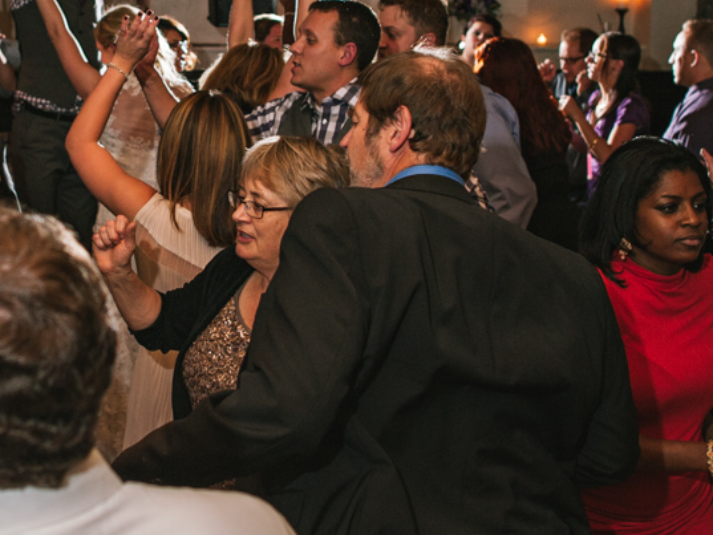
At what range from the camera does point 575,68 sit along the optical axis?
20.2ft

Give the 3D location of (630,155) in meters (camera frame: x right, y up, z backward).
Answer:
(0.51, 0.22, -2.35)

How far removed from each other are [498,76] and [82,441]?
132 inches

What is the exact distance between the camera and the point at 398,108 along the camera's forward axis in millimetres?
1890

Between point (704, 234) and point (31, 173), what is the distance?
2.71 m

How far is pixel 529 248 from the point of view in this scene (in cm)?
178

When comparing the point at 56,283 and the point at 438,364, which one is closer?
the point at 56,283

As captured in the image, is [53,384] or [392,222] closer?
[53,384]

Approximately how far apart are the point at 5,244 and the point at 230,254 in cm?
132

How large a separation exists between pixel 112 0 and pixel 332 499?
22.7ft

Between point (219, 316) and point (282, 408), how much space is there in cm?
60

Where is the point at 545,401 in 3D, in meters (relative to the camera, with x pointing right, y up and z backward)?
(0.26, -0.19, -1.80)

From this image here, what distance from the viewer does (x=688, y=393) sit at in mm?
2366

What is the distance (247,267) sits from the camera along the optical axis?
2.20 meters

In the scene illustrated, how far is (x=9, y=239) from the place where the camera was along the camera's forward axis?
0.96m

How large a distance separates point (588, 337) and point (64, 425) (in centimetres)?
105

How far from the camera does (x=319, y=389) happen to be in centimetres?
159

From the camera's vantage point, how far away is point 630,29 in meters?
9.05

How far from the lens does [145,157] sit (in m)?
3.91

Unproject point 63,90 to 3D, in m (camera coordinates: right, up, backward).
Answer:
(-1.10, 0.66, -4.23)
